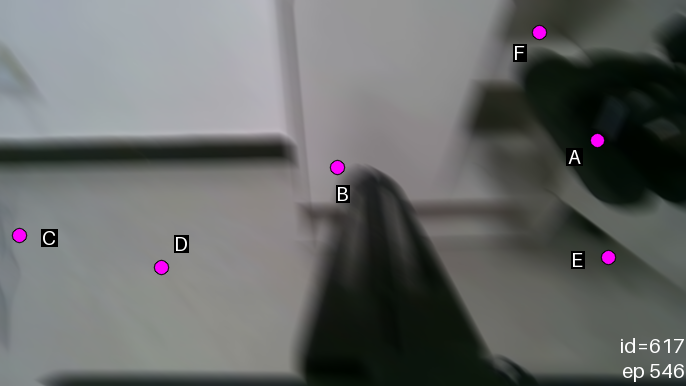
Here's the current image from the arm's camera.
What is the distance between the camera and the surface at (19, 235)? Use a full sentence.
From where the picture was taken, the surface at (19, 235) is about 507 mm away.
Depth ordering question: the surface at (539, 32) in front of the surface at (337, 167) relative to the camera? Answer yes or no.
No
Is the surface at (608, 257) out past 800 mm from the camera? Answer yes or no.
No
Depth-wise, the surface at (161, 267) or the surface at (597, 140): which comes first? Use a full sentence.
Between the surface at (161, 267) and the surface at (597, 140), the one more in the foreground is the surface at (597, 140).
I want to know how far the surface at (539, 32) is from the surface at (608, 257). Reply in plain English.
Straight-line distance, the surface at (539, 32) to the surface at (608, 257): 355 mm.
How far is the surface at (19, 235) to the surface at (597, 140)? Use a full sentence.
A straight line from the surface at (19, 235) to the surface at (597, 140) would be 711 mm long.
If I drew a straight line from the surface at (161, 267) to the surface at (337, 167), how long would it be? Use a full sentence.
A string stretched from the surface at (161, 267) to the surface at (337, 167) would measure 294 mm.
